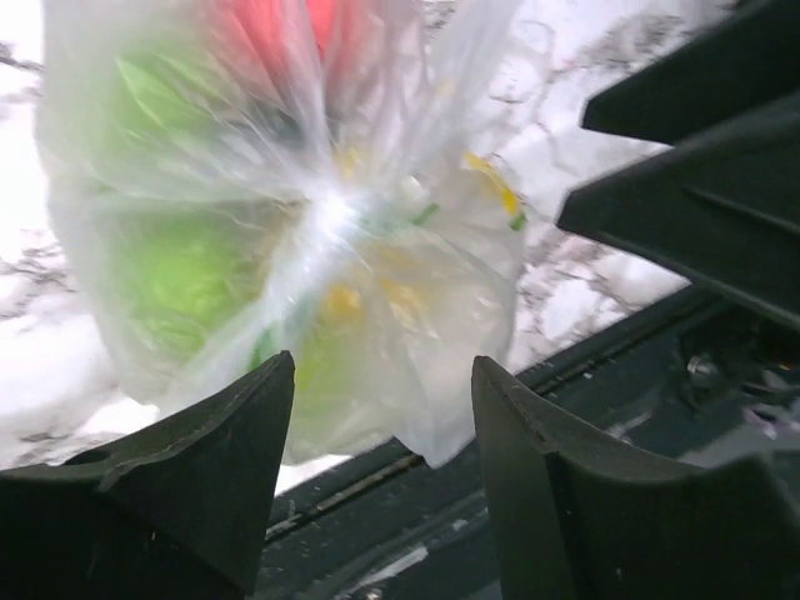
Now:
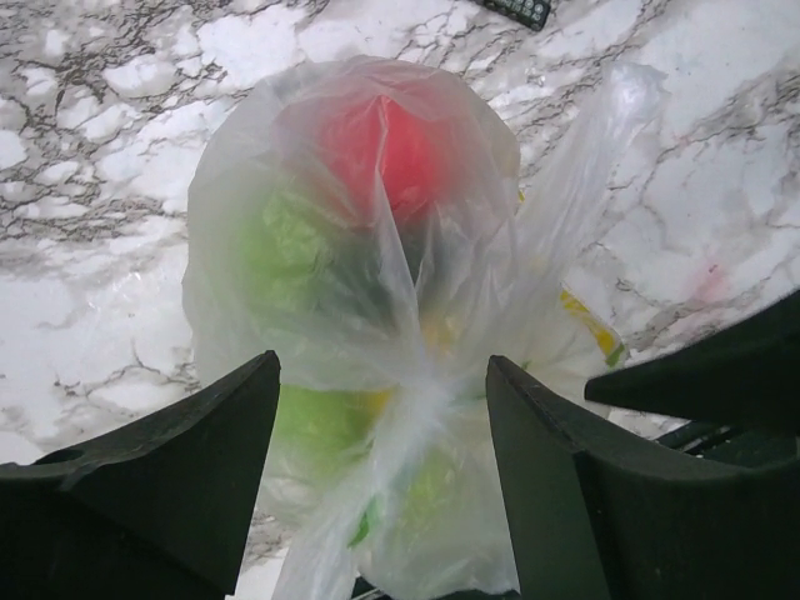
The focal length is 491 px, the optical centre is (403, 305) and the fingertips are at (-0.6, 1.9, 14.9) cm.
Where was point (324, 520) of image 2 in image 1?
[208, 359]
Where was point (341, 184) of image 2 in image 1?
out of view
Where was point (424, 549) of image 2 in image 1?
[325, 394]
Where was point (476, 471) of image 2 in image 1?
[384, 304]
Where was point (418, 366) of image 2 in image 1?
[323, 177]
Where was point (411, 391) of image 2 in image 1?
[315, 205]
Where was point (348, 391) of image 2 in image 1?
[241, 201]
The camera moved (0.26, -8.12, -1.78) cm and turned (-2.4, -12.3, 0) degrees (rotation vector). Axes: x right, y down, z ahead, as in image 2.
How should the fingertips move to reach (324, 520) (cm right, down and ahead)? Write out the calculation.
Match in image 1: (208, 359)
Lens distortion: small
Without the rotation = (208, 359) rotated by (2.4, 12.3, 0) degrees = (323, 336)
Parallax in y = 336 - 520 = -184 px
Pixels from centre = 336 - 305 = 31 px
Depth = (focal length * move down - pixels from centre * move ahead) / parallax = (491 * (-8.12) - 31 * (-1.78)) / (-184) = (-3986.92 - (-55.18)) / (-184) = -3931.74 / (-184) = 21.4 cm
Right of the camera = (x - centre x) * depth / focal length = (324 - 403) * 21.4 / 491 = -3.4 cm
Down from the camera = (y - centre y) * depth / focal length = (520 - 305) * 21.4 / 491 = 9.4 cm
From the fingertips = (right, down, depth) - fingertips = (-3.4, 9.4, 21.4) - (-0.6, 1.9, 14.9) = (-2.8, 7.5, 6.5) cm
Between the fingers? no
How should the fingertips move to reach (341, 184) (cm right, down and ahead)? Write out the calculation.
Match in image 1: out of view, so can't triangulate
Estimated depth: about 20.4 cm
Right of the camera = (x - centre x) * depth / focal length = (341 - 403) * 20.4 / 491 = -2.6 cm
Down from the camera = (y - centre y) * depth / focal length = (184 - 305) * 20.4 / 491 = -5.0 cm
From the fingertips = (right, down, depth) - fingertips = (-2.6, -5.0, 20.4) - (-0.6, 1.9, 14.9) = (-2.0, -6.9, 5.5) cm
Between the fingers? no
